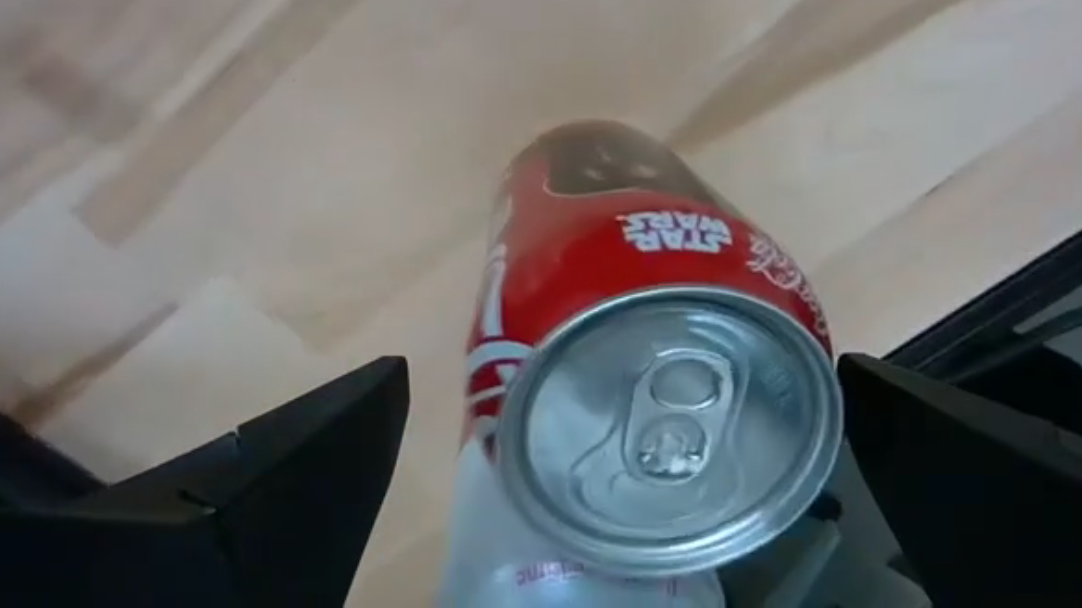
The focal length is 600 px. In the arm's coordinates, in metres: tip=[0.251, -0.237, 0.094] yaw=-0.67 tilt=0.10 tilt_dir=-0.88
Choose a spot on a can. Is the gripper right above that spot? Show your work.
Can: at (653, 392)
Going straight down, the gripper lands at: (627, 383)
Offset right in the picture ~ 0.001 m
Offset up in the picture ~ 0.008 m
Picture right, in the arm's axes = (cos(yaw), sin(yaw)) = (cos(-0.67), sin(-0.67)) = (0.784, -0.621)
Picture up, in the arm's axes = (-sin(yaw), cos(yaw)) = (0.621, 0.784)
Move = offset right * picture right + offset up * picture up = 0.001 * (0.784, -0.621) + 0.008 * (0.621, 0.784) = (0.006, 0.006) m
Target = tip + move = (0.251, -0.237) + (0.006, 0.006) = (0.257, -0.231) m
Length of the move = sqrt(0.006**2 + 0.006**2) = 0.008 m
Lined up (within 0.02 m)? 0.008 < 0.02, so yes
